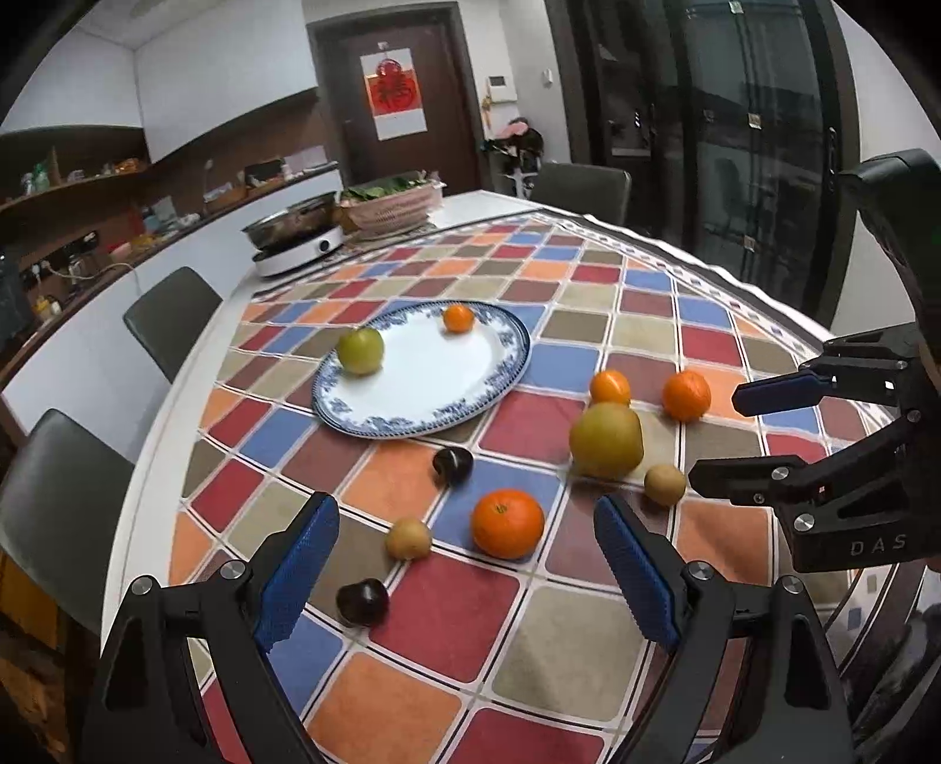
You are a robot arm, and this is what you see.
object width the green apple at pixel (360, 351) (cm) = 5
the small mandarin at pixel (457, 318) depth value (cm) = 37
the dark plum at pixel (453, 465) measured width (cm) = 3
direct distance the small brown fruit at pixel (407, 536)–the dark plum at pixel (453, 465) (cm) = 6
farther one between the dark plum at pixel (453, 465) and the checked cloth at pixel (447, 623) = dark plum
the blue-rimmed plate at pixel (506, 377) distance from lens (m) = 0.30
